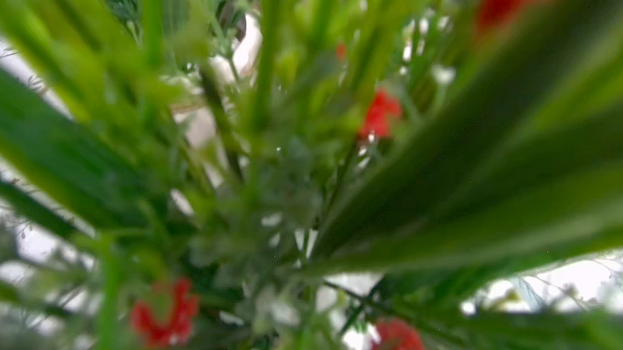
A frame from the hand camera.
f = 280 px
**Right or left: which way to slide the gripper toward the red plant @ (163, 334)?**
left

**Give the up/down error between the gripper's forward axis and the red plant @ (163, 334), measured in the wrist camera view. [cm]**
down: 0.9 centimeters

